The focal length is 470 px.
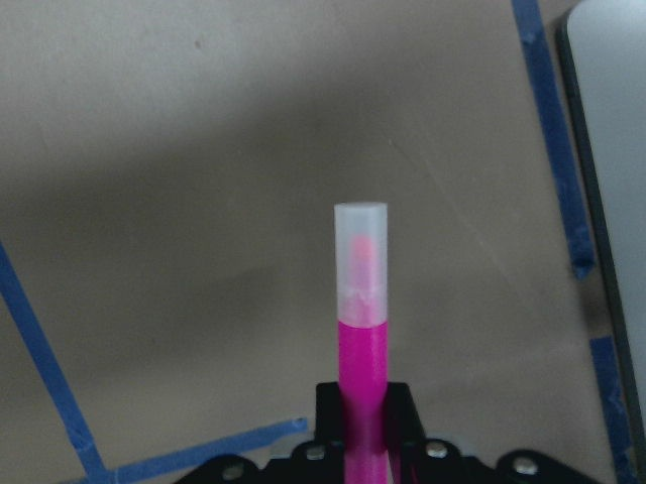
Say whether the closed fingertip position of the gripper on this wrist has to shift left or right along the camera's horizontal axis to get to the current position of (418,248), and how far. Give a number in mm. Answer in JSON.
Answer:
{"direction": "right", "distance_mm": 21}

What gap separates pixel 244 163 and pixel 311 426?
0.338ft

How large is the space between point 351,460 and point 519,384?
2.91 inches

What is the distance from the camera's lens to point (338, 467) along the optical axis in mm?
107

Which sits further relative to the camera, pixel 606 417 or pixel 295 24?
pixel 606 417

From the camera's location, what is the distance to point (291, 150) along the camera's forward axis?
16.4cm

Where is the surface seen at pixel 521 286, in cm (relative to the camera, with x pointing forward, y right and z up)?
(17.1, 7.1, -1.6)

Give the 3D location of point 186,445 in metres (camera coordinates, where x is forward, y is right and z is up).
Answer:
(0.184, -0.055, -0.079)

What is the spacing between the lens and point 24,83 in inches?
6.37

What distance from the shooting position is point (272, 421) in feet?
0.594

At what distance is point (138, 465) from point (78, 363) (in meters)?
0.048

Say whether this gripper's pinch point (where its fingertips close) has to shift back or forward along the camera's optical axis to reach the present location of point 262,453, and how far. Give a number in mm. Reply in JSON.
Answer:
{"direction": "forward", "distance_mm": 25}

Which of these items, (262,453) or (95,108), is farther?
(262,453)

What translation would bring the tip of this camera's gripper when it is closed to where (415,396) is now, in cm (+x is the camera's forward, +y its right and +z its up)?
(1.6, 2.1, 0.0)

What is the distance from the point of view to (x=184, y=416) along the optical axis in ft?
0.598

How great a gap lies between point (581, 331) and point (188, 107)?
0.537 ft

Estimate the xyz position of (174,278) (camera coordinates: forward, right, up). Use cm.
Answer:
(17.3, -5.6, -1.3)

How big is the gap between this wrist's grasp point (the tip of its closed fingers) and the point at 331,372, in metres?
0.021

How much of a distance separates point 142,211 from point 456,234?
0.113m

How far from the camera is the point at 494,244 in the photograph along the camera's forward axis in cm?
16.8

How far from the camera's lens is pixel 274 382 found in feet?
0.584

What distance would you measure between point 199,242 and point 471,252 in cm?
9.9

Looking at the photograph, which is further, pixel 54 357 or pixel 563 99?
pixel 54 357

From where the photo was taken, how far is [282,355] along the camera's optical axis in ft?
0.578

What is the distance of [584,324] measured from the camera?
0.567 ft
